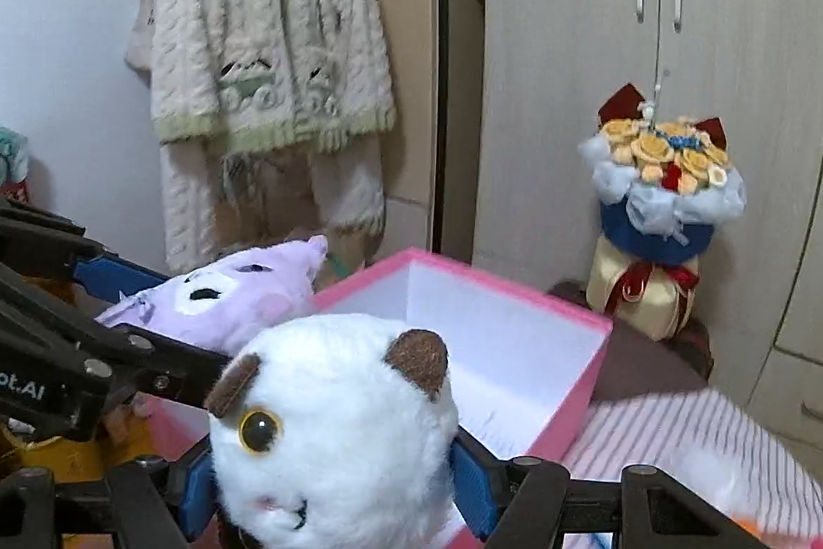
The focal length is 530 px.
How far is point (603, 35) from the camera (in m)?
0.77
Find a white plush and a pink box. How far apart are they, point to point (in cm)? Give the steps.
White plush: at (335, 443), depth ≈ 10.3 cm
Pink box: at (576, 393), depth ≈ 33.1 cm
Offset in the image plane ≈ 16.6 cm
Depth offset = 33.1 - 10.3 = 22.8 cm
Total distance = √(offset in the image plane² + depth offset²) = √(16.6² + 22.8²) = 28.2 cm
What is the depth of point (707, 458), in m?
0.30
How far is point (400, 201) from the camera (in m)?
1.35
